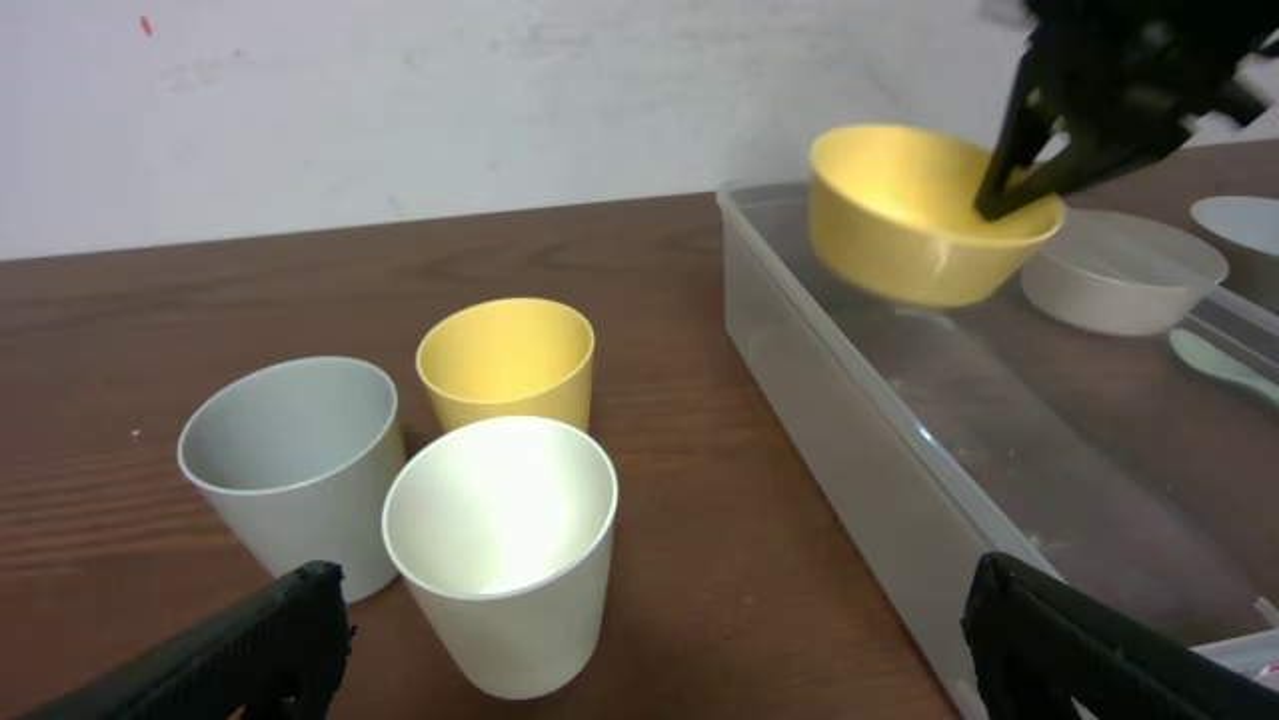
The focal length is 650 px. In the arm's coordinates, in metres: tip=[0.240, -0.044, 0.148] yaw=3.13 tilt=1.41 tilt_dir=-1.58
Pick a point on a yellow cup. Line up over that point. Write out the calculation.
Yellow cup: pixel (508, 351)
Spot straight below the gripper: below the image
Error right in the image ≈ -0.064 m
Error up in the image ≈ 0.202 m
Image right, in the arm's axes = (cos(yaw), sin(yaw)) = (cos(3.13), sin(3.13)) = (-1.000, 0.012)
Image up, in the arm's axes = (-sin(yaw), cos(yaw)) = (-0.012, -1.000)
Move = error right * image right + error up * image up = -0.064 * (-1.000, 0.012) + 0.202 * (-0.012, -1.000) = (0.062, -0.203) m
Goal = tip + move = (0.240, -0.044) + (0.062, -0.203) = (0.302, -0.247) m
Distance to move = sqrt(0.062^2 + (-0.203)^2) = 0.212 m
Lined up to begin with (within 0.02 m)? 0.212 >= 0.02, so no
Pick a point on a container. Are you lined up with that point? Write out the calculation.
Container: pixel (1094, 283)
Spot straight below the gripper: below the image
Error right in the image ≈ 0.284 m
Error up in the image ≈ 0.301 m
Image right, in the arm's axes = (cos(yaw), sin(yaw)) = (cos(3.13), sin(3.13)) = (-1.000, 0.012)
Image up, in the arm's axes = (-sin(yaw), cos(yaw)) = (-0.012, -1.000)
Move = error right * image right + error up * image up = 0.284 * (-1.000, 0.012) + 0.301 * (-0.012, -1.000) = (-0.288, -0.298) m
Goal = tip + move = (0.240, -0.044) + (-0.288, -0.298) = (-0.048, -0.342) m
Distance to move = sqrt((-0.288)^2 + (-0.298)^2) = 0.414 m
Lined up (within 0.02 m)? 0.414 >= 0.02, so no
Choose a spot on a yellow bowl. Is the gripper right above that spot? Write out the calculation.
Yellow bowl: pixel (908, 243)
Spot straight below the gripper: below the image
Error right in the image ≈ 0.121 m
Error up in the image ≈ 0.212 m
Image right, in the arm's axes = (cos(yaw), sin(yaw)) = (cos(3.13), sin(3.13)) = (-1.000, 0.012)
Image up, in the arm's axes = (-sin(yaw), cos(yaw)) = (-0.012, -1.000)
Move = error right * image right + error up * image up = 0.121 * (-1.000, 0.012) + 0.212 * (-0.012, -1.000) = (-0.124, -0.211) m
Goal = tip + move = (0.240, -0.044) + (-0.124, -0.211) = (0.116, -0.255) m
Distance to move = sqrt((-0.124)^2 + (-0.211)^2) = 0.245 m
Lined up (within 0.02 m)? 0.245 >= 0.02, so no
